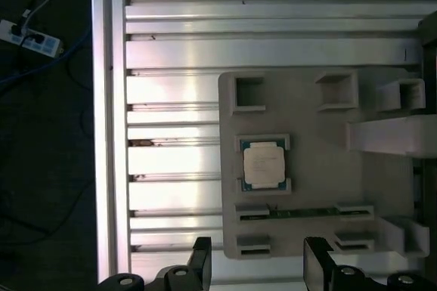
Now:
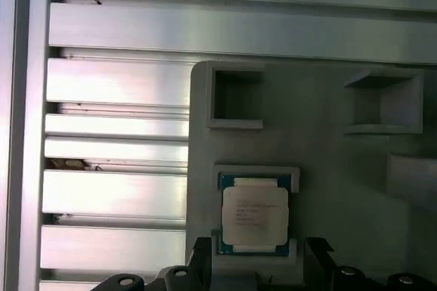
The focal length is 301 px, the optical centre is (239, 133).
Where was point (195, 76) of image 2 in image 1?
[221, 82]
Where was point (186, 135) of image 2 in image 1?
[216, 119]
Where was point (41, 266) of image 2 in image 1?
[130, 208]
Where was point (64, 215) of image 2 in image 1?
[140, 175]
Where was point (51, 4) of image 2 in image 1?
[126, 42]
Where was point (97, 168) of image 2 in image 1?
[159, 145]
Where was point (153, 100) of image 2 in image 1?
[193, 99]
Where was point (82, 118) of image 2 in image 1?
[149, 113]
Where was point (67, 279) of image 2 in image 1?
[147, 215]
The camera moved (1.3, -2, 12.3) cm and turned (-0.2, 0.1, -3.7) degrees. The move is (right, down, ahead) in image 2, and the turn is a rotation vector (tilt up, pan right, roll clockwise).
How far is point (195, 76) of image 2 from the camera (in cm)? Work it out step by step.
Match in image 1: (221, 82)
Lens distortion: small
With the camera's turn undone = (221, 82) rotated by (0.2, -0.1, 3.7) degrees = (224, 80)
Disparity in x = 224 - 195 = 29 px
Pixels from centre = 224 - 239 = -15 px
Depth = (focal length * move right - pixels from centre * move ahead) / disparity = (301 * 1.3 - (-15) * 12.3) / 29 = (391.3 - (-184.5)) / 29 = 575.8 / 29 = 19.9 cm
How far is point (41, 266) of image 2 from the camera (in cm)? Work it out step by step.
Match in image 1: (130, 208)
Lens distortion: small
With the camera's turn undone = (130, 208) rotated by (0.2, -0.1, 3.7) degrees = (125, 200)
Disparity in x = 125 - 41 = 84 px
Pixels from centre = 125 - 239 = -114 px
Depth = (focal length * move right - pixels from centre * move ahead) / disparity = (301 * 1.3 - (-114) * 12.3) / 84 = (391.3 - (-1402.2)) / 84 = 1793.5 / 84 = 21.4 cm
